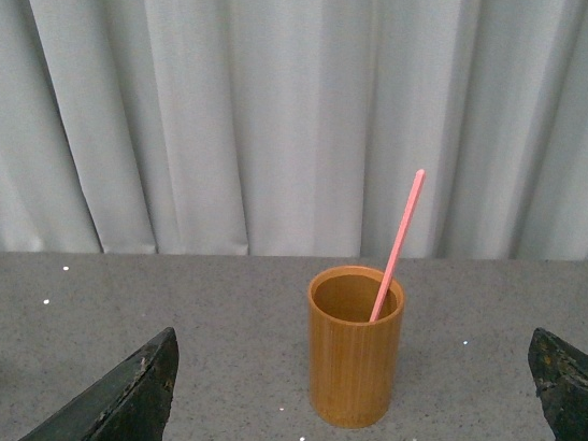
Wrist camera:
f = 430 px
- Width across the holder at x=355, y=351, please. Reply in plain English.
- Width-wise, the holder at x=355, y=351 comes in at 7.6 cm.
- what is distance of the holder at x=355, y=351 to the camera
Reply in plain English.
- The depth of the holder at x=355, y=351 is 34.7 cm.
